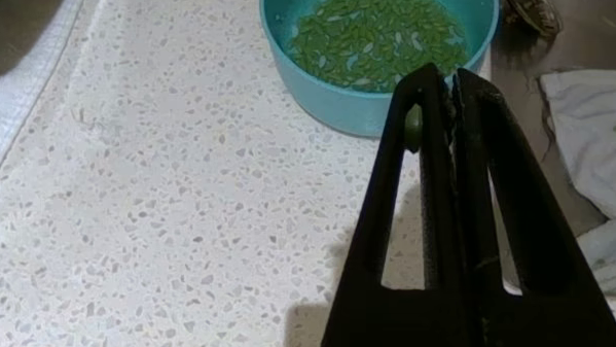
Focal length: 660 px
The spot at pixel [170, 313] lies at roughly twenty-nine centimetres from the camera.
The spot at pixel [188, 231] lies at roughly thirty centimetres from the camera.
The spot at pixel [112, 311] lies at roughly twenty-nine centimetres from the camera.
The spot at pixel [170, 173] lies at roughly thirty-two centimetres from the camera.
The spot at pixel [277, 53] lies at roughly twenty-eight centimetres from the camera.
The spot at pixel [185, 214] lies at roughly thirty-one centimetres from the camera.
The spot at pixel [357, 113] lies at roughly twenty-nine centimetres from the camera.
